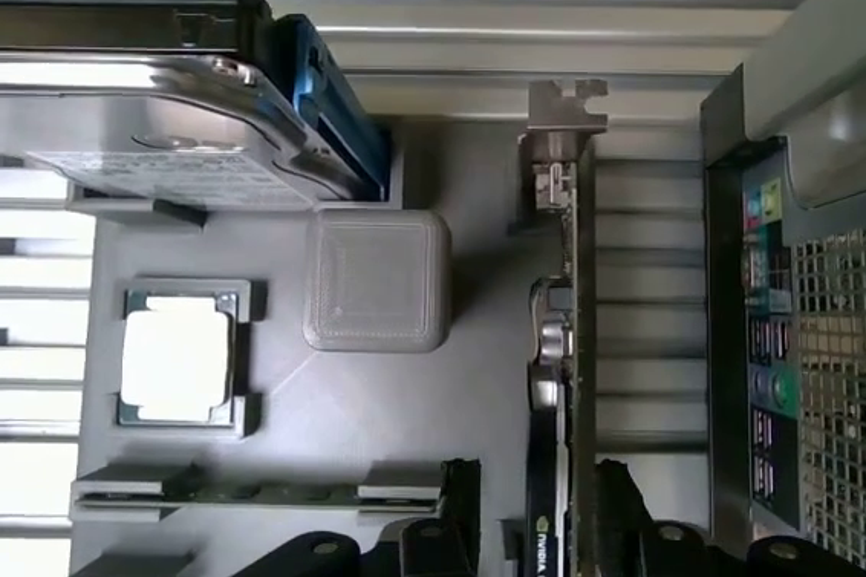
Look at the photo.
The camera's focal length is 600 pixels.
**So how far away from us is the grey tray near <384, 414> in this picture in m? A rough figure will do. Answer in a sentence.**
The range from the camera to the grey tray near <384, 414> is 0.25 metres.

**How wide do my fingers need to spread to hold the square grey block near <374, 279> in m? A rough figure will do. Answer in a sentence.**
The square grey block near <374, 279> is approximately 0.03 metres in width.

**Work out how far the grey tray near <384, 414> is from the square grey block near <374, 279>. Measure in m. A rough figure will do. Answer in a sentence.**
The straight-line distance between the grey tray near <384, 414> and the square grey block near <374, 279> is 0.15 metres.

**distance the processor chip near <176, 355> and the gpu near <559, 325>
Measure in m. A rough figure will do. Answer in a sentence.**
Measured point to point, the processor chip near <176, 355> and the gpu near <559, 325> are 0.16 metres apart.

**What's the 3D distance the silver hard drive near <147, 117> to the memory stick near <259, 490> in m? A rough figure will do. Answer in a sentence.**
The actual distance between the silver hard drive near <147, 117> and the memory stick near <259, 490> is close to 0.17 metres.

